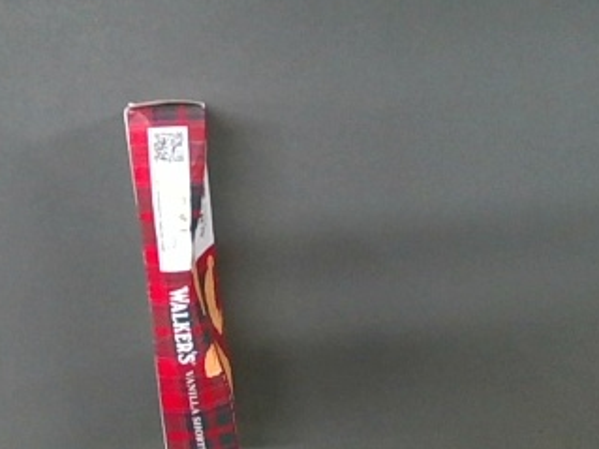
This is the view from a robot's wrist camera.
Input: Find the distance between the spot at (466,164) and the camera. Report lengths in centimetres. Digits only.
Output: 49.3
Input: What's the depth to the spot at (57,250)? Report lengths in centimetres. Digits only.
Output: 46.4
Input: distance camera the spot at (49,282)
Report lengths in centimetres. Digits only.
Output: 46.6
